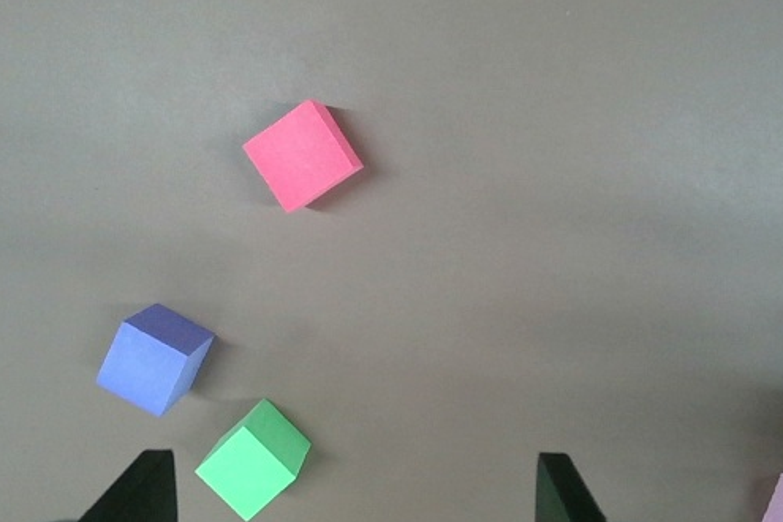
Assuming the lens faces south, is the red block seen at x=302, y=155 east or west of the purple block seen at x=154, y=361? West
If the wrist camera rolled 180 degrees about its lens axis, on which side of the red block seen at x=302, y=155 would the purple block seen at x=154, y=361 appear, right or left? Right
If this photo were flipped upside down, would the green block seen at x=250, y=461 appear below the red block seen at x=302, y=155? No
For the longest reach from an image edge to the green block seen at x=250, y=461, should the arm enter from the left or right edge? Right
